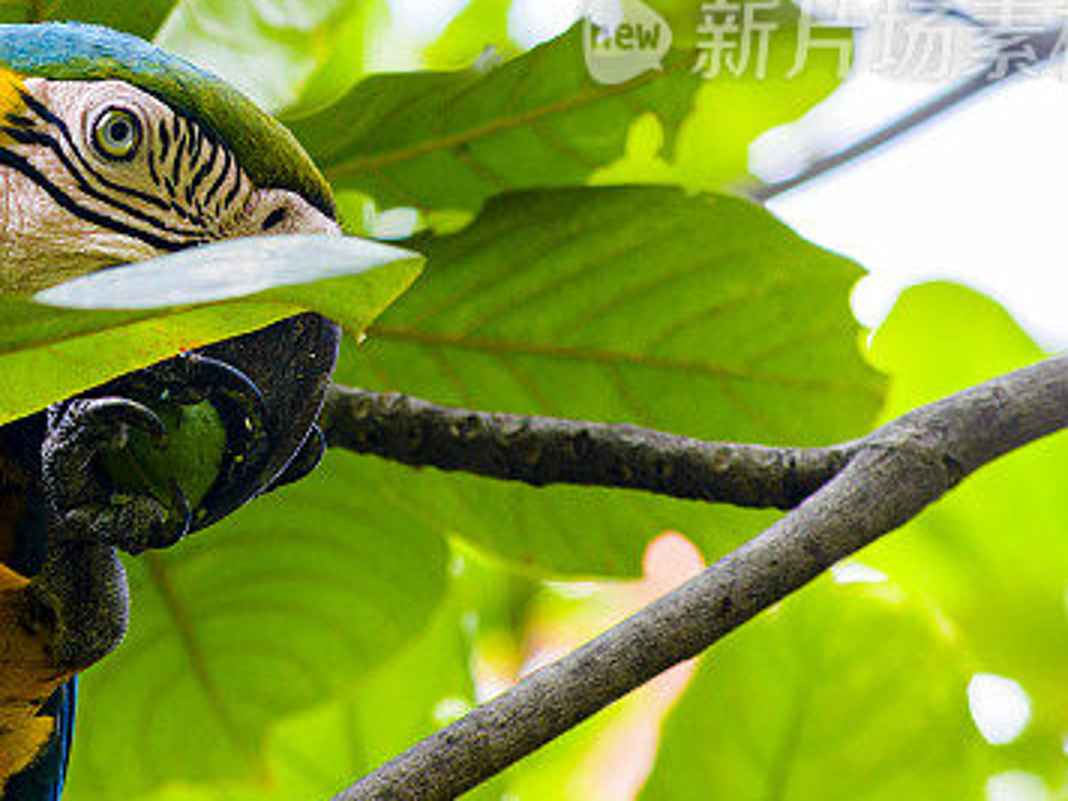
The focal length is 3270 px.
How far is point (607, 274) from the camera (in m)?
0.847
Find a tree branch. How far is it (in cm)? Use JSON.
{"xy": [580, 454], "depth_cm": 78.2}
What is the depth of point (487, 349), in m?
0.860
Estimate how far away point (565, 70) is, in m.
0.845
